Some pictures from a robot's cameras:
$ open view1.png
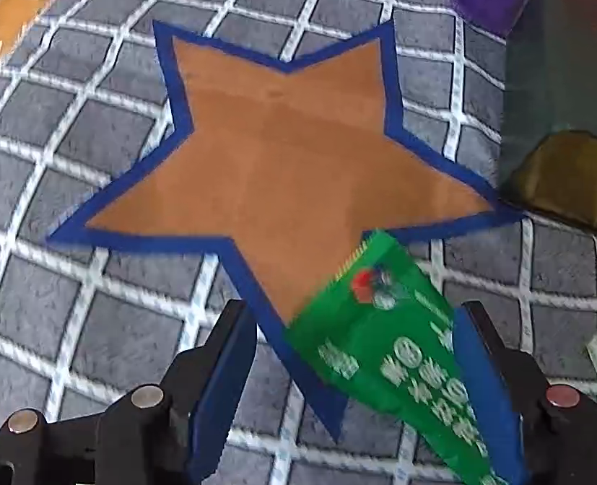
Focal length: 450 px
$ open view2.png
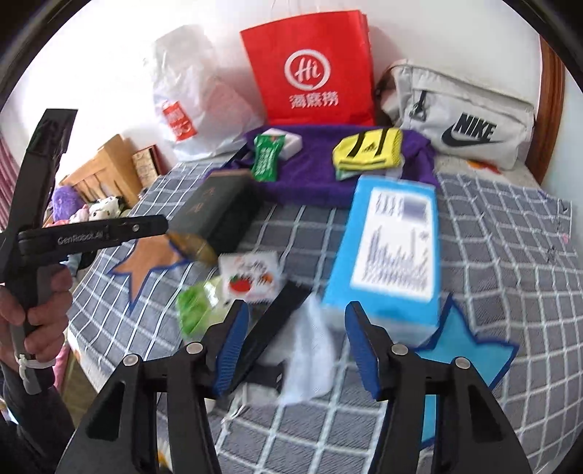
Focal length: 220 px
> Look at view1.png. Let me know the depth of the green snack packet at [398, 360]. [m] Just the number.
0.148
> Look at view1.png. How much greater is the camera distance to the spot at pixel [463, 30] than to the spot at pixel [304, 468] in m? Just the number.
0.073
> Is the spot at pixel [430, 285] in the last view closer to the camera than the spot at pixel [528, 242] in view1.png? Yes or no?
Yes.
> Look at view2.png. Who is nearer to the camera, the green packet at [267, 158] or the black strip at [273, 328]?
black strip
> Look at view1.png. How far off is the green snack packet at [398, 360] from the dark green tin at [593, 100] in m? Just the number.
0.122
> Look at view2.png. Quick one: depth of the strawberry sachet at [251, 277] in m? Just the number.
0.225
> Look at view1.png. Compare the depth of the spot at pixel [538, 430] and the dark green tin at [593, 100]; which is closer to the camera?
spot at pixel [538, 430]
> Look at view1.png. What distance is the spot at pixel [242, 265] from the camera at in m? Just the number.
0.167
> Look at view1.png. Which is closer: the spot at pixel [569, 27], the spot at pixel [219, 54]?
spot at pixel [569, 27]
